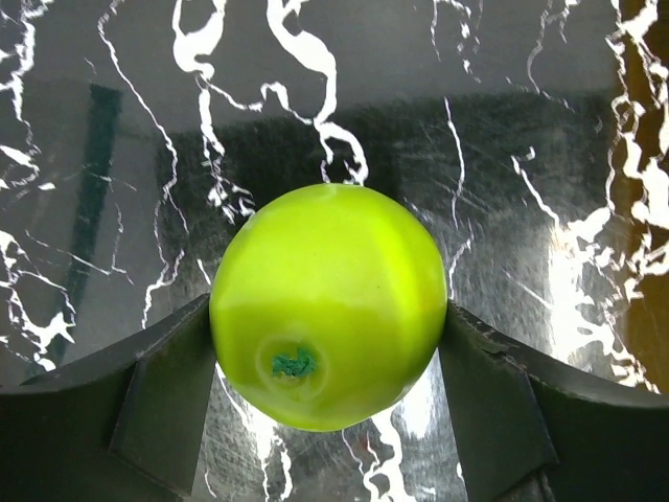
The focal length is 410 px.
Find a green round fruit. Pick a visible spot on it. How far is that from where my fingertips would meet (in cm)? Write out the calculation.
Where the fingertips would meet: at (330, 307), depth ≈ 14.9 cm
Green round fruit: at (328, 300), depth ≈ 10.7 cm
Ahead = object depth - fingertip depth = 10.7 - 14.9 = -4.2 cm
Right of the fingertips ≈ 0.0 cm
Down from the fingertips ≈ -0.7 cm
Straight-line distance = √(ahead² + right² + down²) = √((-4.2)² + 0.0² + (-0.7)²) = 4.3 cm
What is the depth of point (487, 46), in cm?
16.6
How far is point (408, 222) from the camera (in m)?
0.128
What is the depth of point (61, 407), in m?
0.063
